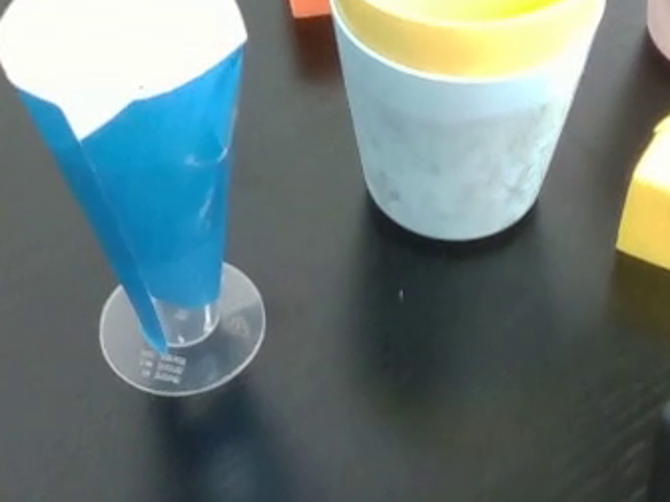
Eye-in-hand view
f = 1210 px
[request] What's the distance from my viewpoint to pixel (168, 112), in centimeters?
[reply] The depth is 27.1cm.
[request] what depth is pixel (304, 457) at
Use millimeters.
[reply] About 351mm.
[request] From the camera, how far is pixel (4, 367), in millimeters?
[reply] Estimated at 374mm.
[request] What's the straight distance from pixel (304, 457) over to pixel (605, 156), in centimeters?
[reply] My estimate is 15.4cm.
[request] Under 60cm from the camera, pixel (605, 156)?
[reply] yes
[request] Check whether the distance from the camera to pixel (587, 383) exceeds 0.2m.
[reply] yes
